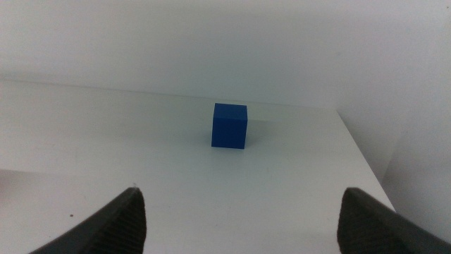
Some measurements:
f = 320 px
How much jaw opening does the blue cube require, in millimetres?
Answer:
roughly 50 mm
